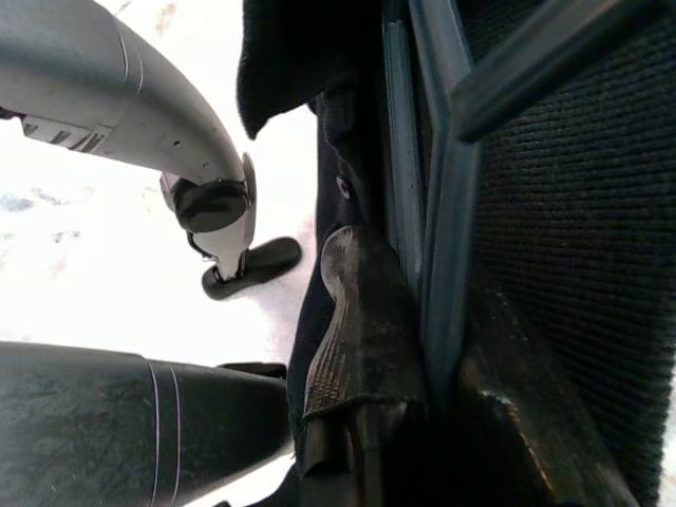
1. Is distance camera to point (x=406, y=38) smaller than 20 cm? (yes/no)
yes
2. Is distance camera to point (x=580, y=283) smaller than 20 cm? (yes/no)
yes
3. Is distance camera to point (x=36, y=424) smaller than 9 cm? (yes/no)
no
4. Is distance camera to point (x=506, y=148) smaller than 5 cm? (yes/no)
no
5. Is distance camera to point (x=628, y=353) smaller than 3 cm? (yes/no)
no
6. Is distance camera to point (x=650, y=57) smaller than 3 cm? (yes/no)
no
